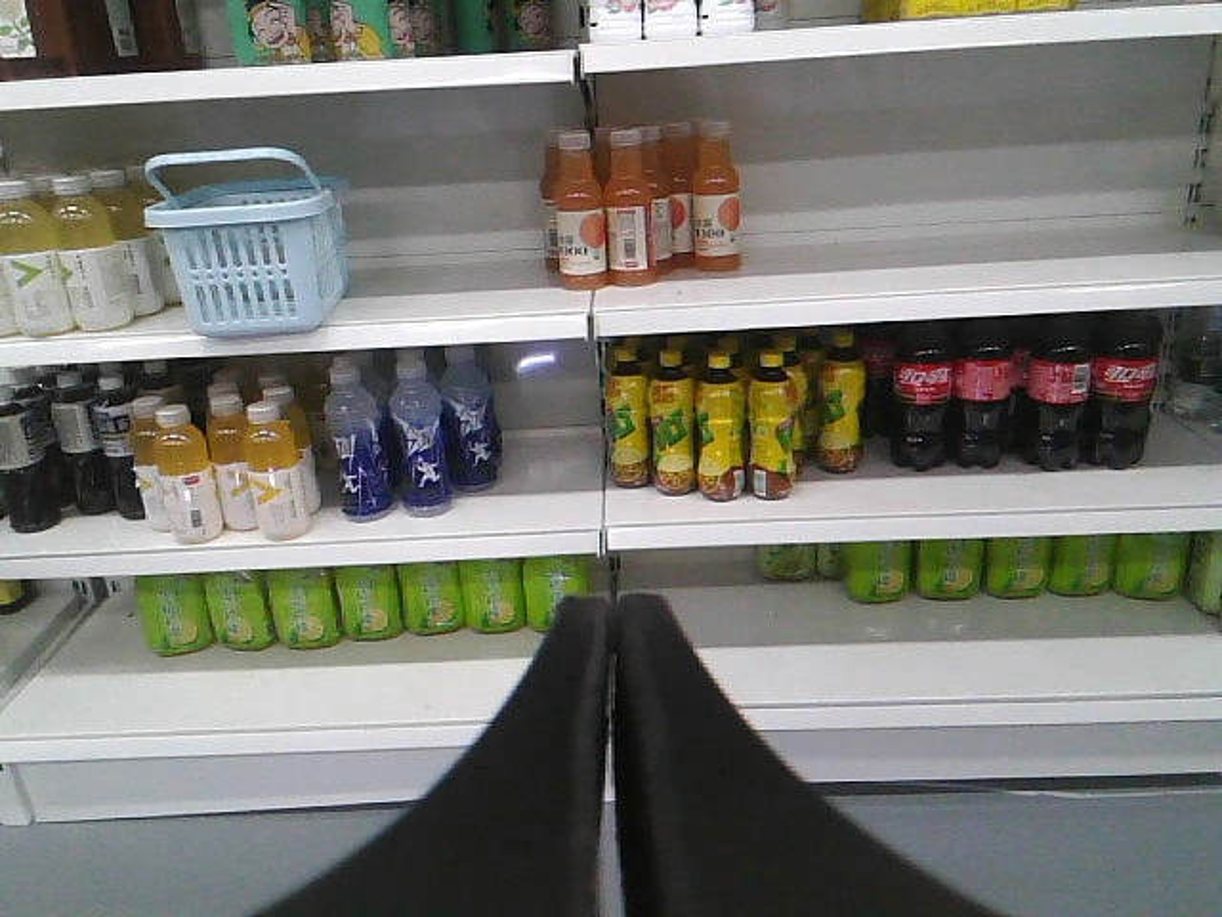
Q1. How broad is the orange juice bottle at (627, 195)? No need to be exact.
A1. 2 in

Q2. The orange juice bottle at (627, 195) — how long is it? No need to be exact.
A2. 8 in

